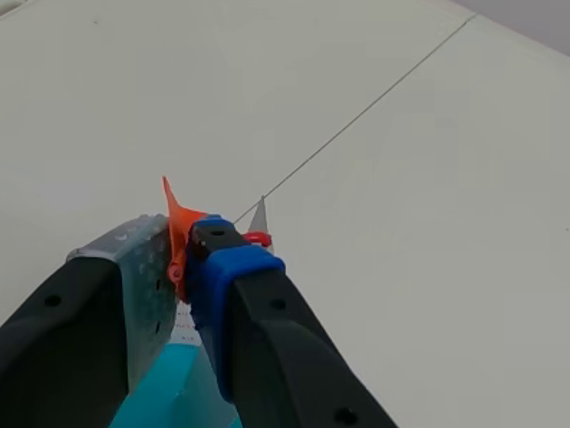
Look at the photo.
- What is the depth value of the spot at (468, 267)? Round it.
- approx. 31cm
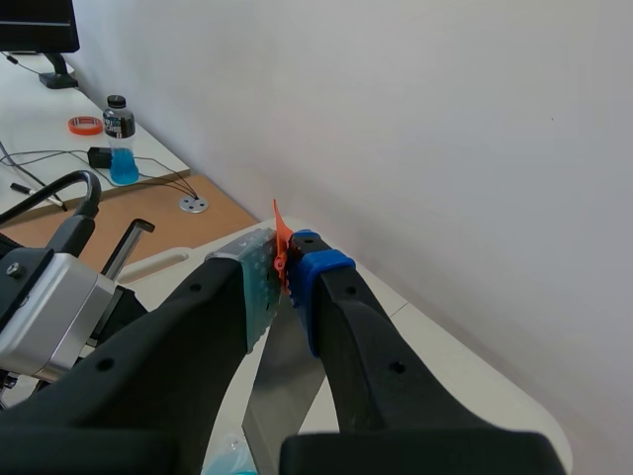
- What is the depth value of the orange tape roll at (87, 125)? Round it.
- approx. 116cm
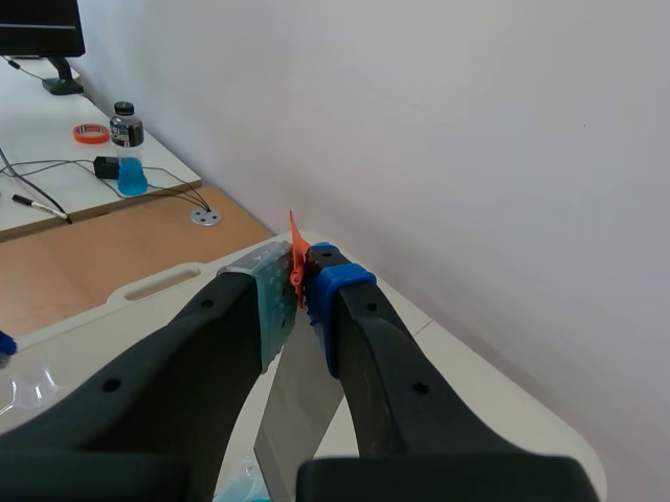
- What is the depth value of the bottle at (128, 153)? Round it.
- approx. 95cm
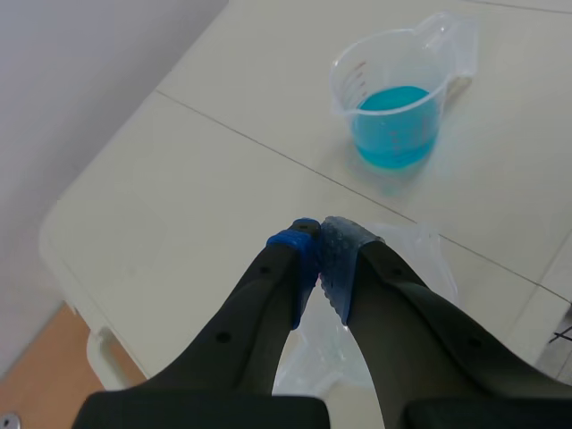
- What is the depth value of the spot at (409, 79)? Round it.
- approx. 32cm
